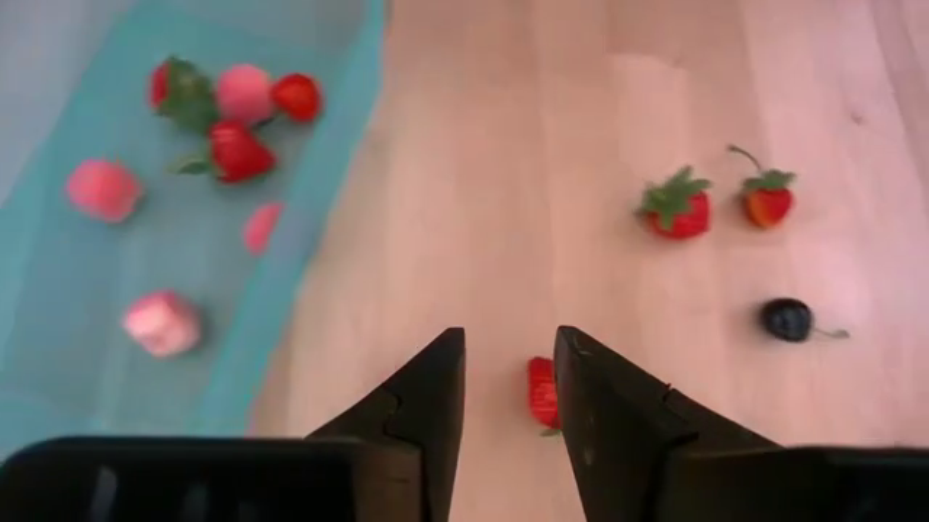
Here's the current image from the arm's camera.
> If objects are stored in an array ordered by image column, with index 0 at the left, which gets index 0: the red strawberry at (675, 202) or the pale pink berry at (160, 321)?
the pale pink berry
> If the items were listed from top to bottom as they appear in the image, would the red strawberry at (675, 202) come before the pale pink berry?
yes
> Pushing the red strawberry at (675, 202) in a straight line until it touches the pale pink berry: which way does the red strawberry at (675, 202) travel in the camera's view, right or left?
left
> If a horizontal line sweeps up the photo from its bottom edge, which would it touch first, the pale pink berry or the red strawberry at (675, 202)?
the pale pink berry
